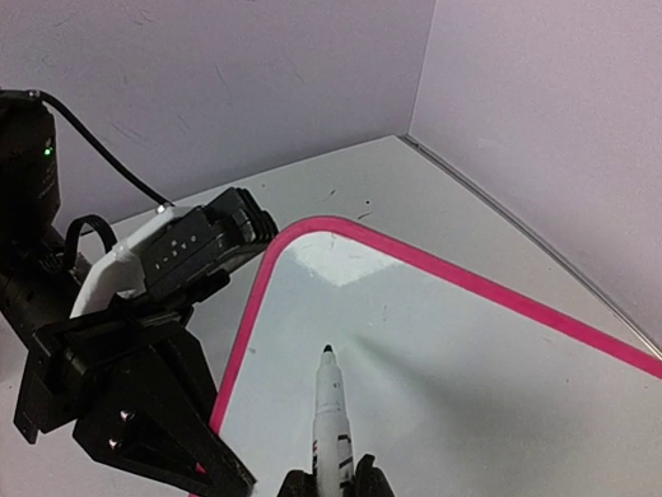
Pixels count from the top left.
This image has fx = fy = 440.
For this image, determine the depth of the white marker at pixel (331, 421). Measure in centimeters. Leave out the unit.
10.3
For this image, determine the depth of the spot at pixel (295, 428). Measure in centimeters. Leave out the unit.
15.7
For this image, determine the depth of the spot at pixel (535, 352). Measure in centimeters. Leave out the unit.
12.9
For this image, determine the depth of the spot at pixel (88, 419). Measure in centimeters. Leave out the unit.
16.5
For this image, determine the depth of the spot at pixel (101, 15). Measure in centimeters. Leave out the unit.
38.3
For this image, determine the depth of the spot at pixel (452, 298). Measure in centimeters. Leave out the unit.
13.6
